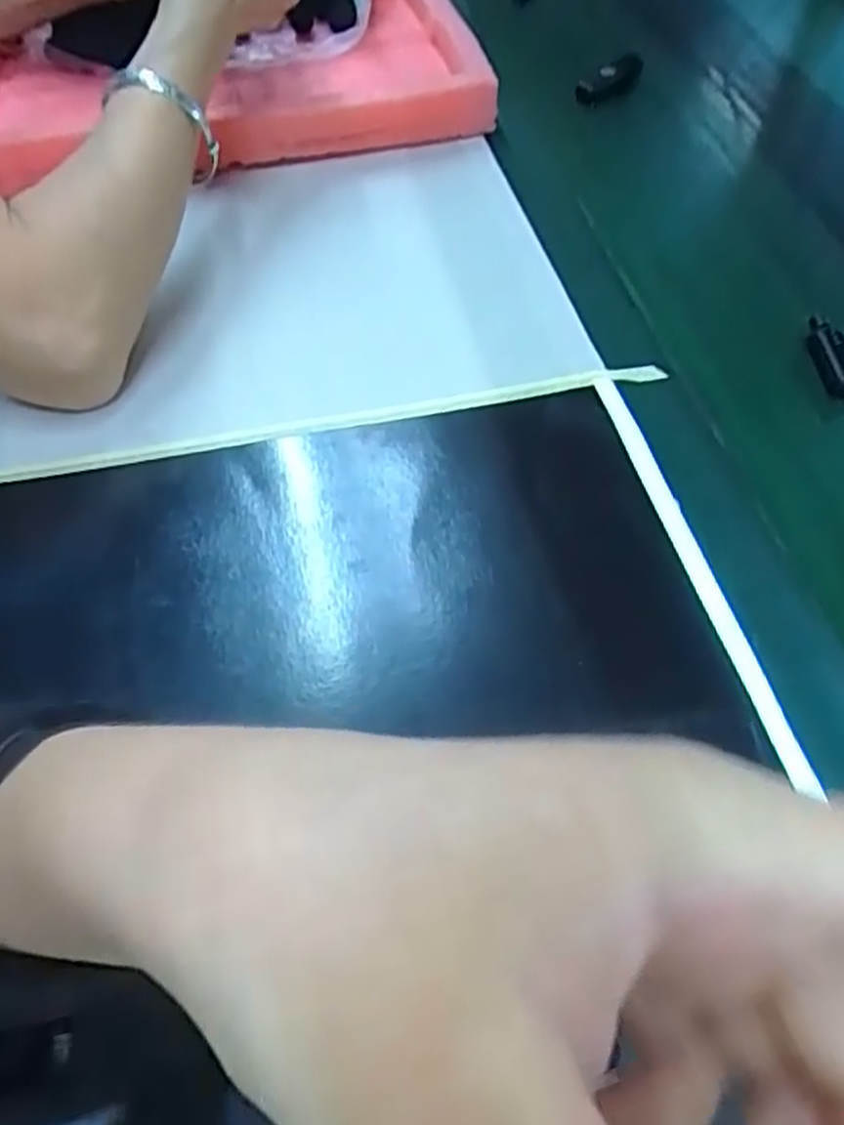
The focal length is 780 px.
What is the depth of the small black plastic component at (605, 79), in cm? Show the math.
Endpoints: (576, 100), (643, 63)
Actual size ≈ 5.9 cm
Apparent size = sqrt((643 - 576)^2 + (100 - 63)^2) = 77 px
Depth = focal length * actual size / apparent size = 780 * 5.9 / 77 = 59.8 cm
